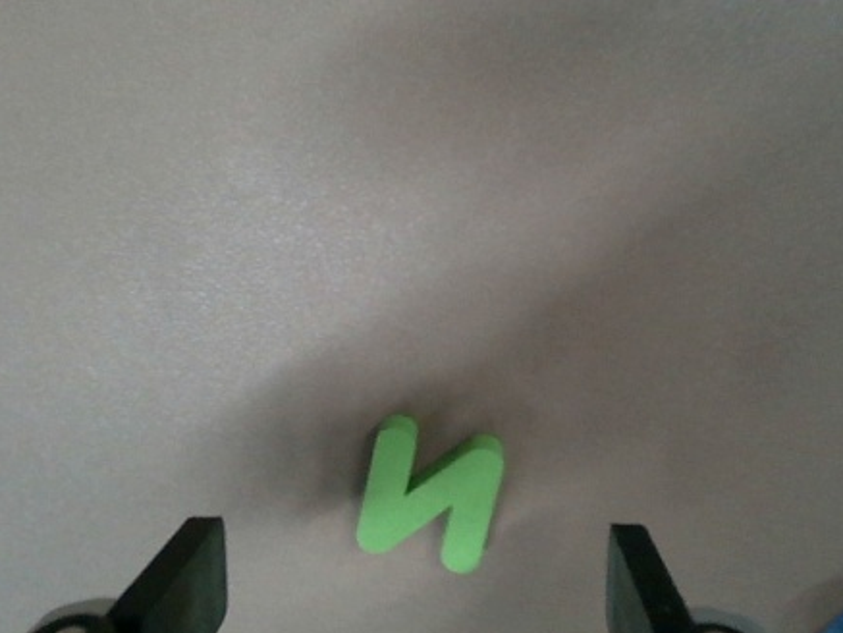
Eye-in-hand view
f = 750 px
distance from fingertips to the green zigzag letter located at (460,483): 20 mm
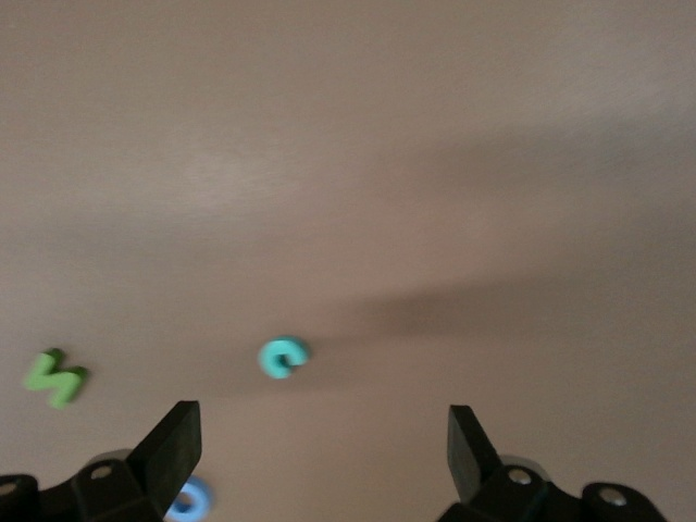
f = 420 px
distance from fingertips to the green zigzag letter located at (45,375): 224 mm
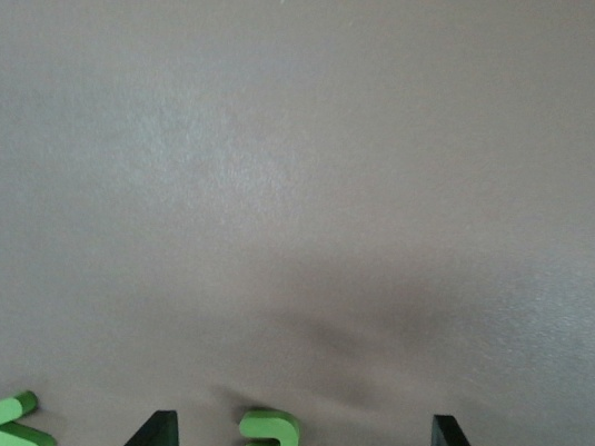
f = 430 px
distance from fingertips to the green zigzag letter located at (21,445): 122 mm
